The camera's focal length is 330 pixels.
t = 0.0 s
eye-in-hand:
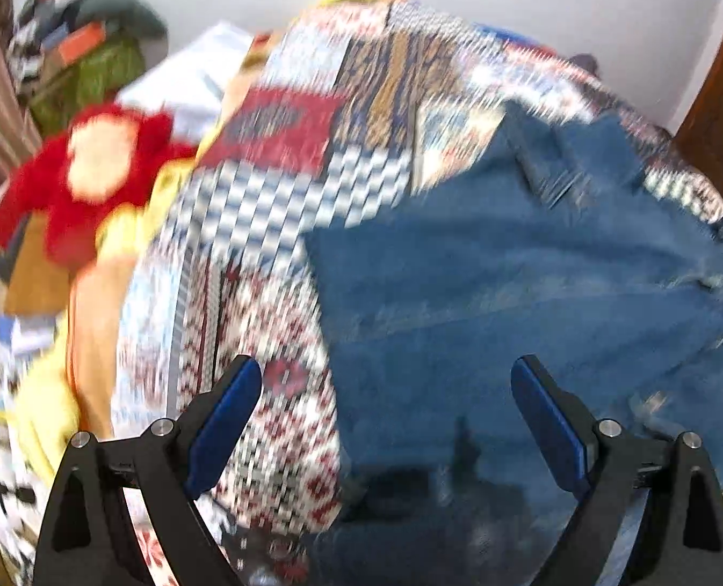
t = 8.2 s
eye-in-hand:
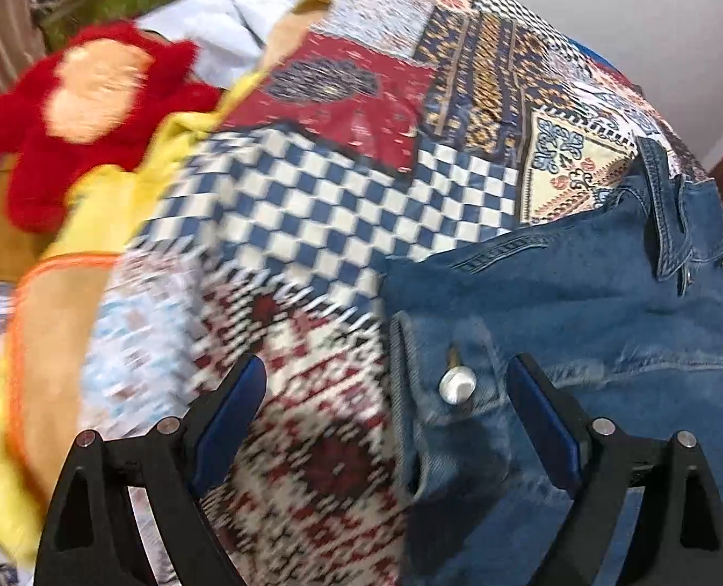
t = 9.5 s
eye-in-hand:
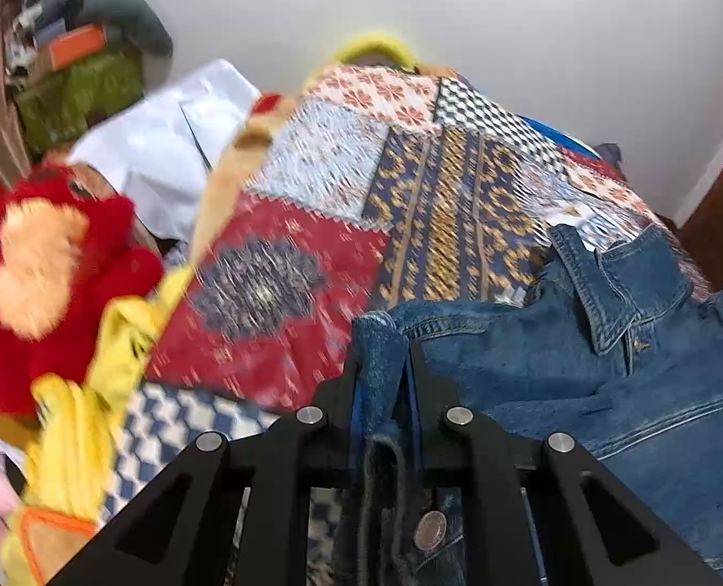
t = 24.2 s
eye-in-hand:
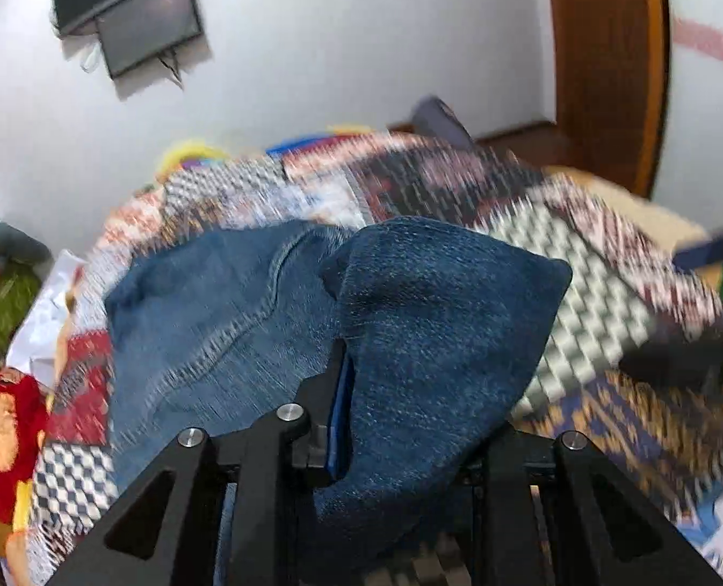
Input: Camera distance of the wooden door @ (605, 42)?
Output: 97.4 centimetres
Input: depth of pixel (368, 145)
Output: 54.9 centimetres
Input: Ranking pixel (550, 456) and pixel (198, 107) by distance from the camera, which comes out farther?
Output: pixel (198, 107)
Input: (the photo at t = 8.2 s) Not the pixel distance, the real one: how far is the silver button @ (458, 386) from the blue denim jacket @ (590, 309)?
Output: 10.1 centimetres
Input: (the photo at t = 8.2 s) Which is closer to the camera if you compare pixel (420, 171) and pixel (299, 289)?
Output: pixel (299, 289)
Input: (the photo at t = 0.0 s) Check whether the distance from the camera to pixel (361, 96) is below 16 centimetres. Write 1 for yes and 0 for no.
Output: 0
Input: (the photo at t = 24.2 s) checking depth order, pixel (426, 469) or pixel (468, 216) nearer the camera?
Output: pixel (426, 469)
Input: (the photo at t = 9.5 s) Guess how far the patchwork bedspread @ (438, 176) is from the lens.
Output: 36.4 centimetres
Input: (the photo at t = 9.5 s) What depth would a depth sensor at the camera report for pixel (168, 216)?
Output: 40.9 centimetres
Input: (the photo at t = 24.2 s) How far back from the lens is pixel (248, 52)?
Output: 99.8 centimetres
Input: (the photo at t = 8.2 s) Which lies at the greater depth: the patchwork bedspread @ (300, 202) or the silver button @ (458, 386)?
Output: the patchwork bedspread
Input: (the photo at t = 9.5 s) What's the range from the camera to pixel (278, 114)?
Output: 37.6 centimetres
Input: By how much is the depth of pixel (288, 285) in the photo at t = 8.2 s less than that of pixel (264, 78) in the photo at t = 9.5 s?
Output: 89.0 centimetres
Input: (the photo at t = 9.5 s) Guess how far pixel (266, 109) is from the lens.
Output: 38.9 centimetres
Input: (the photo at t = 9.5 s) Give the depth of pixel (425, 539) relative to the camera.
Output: 8.6 centimetres
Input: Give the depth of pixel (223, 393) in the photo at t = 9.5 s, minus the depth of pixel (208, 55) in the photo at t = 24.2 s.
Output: -75.6 centimetres
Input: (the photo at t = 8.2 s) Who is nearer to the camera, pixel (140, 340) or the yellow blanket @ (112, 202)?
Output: pixel (140, 340)
